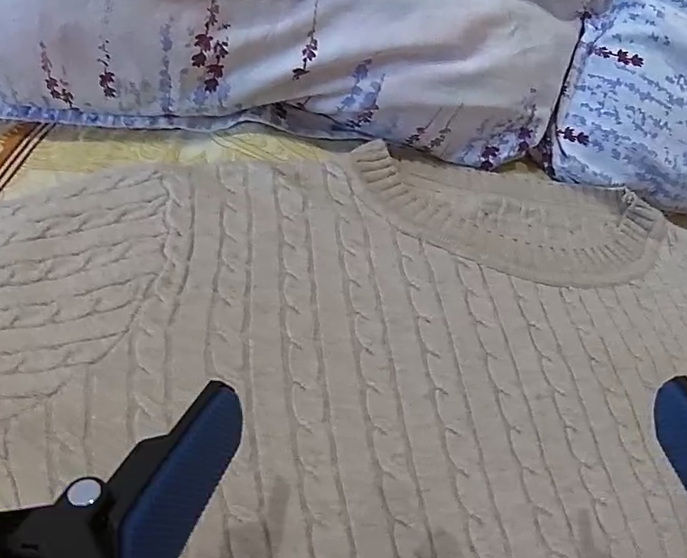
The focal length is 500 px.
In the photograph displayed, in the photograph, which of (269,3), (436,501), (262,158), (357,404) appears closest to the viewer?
(436,501)

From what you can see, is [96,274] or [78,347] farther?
[96,274]

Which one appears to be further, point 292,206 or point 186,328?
point 292,206

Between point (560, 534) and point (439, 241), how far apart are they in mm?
156

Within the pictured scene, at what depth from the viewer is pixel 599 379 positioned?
21.1cm

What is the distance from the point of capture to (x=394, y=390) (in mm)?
193

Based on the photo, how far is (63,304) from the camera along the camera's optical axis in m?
0.187

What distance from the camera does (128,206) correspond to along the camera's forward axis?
0.746 feet

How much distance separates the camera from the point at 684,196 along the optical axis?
0.301 meters

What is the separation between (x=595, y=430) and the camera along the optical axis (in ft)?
0.630

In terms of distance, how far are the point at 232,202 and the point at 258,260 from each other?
3.9 cm

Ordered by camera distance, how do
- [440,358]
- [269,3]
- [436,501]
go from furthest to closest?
1. [269,3]
2. [440,358]
3. [436,501]

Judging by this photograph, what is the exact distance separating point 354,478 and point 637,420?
136 millimetres

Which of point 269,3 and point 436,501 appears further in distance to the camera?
point 269,3

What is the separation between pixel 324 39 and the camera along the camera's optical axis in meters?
0.253

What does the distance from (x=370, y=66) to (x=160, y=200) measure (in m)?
0.137

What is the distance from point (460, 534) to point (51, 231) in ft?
0.713

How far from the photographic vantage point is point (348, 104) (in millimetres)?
278

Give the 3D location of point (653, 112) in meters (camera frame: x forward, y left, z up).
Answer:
(0.273, -0.204, 0.113)

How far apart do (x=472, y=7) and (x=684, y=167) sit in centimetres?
18.8

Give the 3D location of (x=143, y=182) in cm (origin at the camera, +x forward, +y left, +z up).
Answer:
(23.8, 10.4, 4.7)

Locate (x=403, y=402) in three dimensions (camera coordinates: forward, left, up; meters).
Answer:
(0.191, -0.022, -0.049)

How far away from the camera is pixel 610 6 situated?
0.903ft
